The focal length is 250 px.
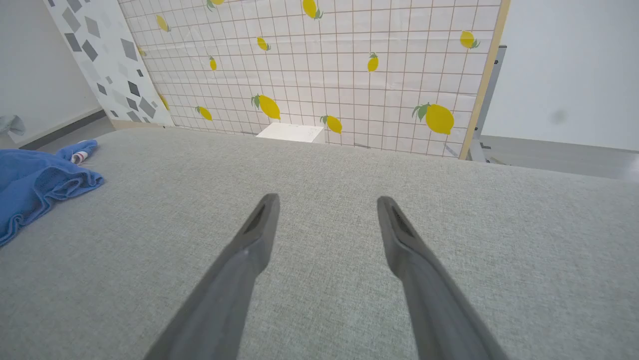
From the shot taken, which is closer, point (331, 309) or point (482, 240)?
point (331, 309)

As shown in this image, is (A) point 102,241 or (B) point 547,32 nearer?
(A) point 102,241

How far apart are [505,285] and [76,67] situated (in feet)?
7.284

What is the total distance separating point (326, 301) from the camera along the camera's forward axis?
154 millimetres

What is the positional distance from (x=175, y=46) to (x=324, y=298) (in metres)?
1.082

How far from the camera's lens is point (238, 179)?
10.83 inches

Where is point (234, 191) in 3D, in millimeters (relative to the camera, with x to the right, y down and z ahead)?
(-88, 13, 255)

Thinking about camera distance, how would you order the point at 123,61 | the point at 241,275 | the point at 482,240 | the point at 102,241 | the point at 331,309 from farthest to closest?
the point at 123,61, the point at 102,241, the point at 482,240, the point at 331,309, the point at 241,275

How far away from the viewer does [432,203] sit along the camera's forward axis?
0.725 ft

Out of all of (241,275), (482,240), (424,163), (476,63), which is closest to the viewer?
(241,275)

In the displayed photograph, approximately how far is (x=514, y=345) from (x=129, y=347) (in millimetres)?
220

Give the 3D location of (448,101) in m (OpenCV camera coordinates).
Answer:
(0.353, -0.211, 0.675)

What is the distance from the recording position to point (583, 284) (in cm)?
14.9

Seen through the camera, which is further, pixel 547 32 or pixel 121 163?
pixel 547 32

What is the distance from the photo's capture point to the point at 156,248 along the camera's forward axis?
0.662 feet

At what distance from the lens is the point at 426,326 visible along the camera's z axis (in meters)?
0.063

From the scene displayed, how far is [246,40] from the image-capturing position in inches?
31.05

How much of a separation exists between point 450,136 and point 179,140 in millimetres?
699

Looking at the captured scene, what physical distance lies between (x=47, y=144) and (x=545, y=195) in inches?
86.80

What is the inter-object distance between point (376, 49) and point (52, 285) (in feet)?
2.454

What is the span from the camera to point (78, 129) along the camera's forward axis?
60.17 inches

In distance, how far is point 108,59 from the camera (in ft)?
3.514

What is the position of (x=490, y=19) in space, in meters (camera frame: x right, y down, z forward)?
(0.386, -0.359, 0.543)
